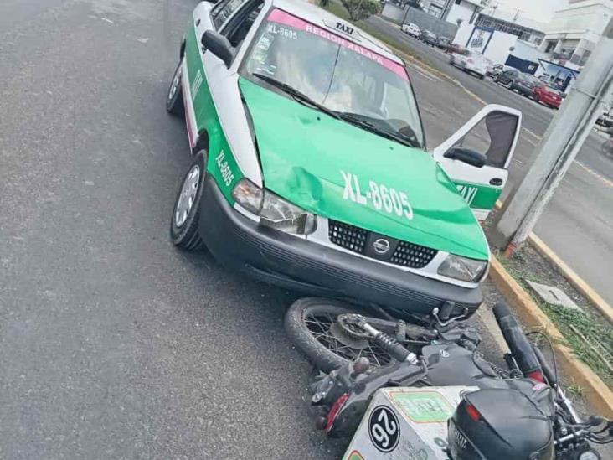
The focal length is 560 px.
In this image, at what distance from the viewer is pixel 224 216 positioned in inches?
131

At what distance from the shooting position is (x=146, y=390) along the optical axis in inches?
111

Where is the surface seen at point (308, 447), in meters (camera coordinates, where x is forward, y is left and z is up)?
(2.91, -0.01, -1.14)

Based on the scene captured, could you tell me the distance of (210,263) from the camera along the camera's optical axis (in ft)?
13.3

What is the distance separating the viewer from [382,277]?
3.41 m

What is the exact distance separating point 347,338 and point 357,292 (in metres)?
0.31

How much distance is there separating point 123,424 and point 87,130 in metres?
3.68

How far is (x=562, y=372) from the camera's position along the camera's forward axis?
454 centimetres

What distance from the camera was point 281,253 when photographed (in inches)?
128

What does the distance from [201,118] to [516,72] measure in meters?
37.1

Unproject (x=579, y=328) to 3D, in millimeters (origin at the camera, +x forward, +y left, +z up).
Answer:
(5148, -2527, -913)

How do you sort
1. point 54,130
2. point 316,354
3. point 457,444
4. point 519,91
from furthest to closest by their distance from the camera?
point 519,91 > point 54,130 > point 316,354 > point 457,444

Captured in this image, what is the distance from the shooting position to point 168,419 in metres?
2.73

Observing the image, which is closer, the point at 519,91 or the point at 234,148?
the point at 234,148

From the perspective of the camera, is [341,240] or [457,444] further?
[341,240]

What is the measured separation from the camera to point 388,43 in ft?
95.7

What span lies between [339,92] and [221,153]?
1373 mm

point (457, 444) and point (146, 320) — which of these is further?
point (146, 320)

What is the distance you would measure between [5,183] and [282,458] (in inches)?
116

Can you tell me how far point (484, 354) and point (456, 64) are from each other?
34.8 m

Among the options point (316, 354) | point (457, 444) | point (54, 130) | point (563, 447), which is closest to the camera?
point (457, 444)

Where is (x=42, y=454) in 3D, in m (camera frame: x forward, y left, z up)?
(2.33, 1.11, -0.94)

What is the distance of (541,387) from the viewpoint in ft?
8.27
